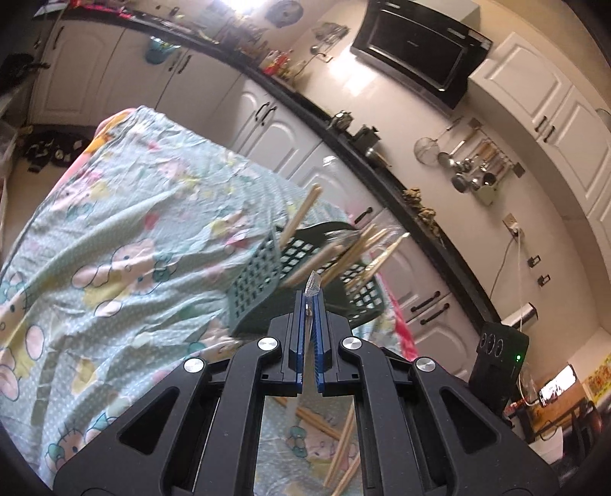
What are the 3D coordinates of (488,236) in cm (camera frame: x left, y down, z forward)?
(-101.4, -3.8, 101.3)

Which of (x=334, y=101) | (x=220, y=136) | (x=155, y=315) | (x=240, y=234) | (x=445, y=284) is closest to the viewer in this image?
(x=155, y=315)

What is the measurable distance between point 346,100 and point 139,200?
60.94 inches

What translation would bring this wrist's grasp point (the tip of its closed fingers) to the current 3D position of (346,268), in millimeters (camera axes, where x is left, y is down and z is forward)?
(-53, -3, 167)

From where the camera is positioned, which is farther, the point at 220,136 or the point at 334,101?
the point at 334,101

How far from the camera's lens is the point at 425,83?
101.2 centimetres

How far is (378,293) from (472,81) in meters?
1.180

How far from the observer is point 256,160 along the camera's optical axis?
1.147m

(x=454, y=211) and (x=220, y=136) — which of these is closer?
(x=454, y=211)

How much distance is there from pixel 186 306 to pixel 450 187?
1.353 meters

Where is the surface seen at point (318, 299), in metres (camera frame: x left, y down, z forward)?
(-0.007, 0.027, 0.112)

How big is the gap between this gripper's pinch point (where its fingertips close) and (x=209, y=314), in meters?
0.175

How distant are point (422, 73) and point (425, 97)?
158 millimetres

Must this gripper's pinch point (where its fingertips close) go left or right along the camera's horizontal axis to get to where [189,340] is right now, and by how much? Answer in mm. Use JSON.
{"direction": "left", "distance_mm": 122}

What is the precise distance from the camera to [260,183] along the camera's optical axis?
1.813 ft

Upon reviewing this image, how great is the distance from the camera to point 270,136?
3.541ft

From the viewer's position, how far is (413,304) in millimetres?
774

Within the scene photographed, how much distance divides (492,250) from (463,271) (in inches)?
8.46

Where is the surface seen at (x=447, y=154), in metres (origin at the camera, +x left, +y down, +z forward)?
(-0.810, -0.503, 1.093)

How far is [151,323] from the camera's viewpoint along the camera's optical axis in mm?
196

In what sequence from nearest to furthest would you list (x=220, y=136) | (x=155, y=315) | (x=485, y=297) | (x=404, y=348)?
1. (x=155, y=315)
2. (x=404, y=348)
3. (x=485, y=297)
4. (x=220, y=136)

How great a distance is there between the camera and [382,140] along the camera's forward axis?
1304mm

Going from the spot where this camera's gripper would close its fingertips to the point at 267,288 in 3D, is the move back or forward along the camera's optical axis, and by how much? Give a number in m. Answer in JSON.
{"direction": "forward", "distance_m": 0.085}

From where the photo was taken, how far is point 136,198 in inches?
10.78

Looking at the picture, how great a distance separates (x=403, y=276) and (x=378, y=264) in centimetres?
52.9

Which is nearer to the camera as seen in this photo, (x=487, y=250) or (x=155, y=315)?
(x=155, y=315)

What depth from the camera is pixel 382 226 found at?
32.36 inches
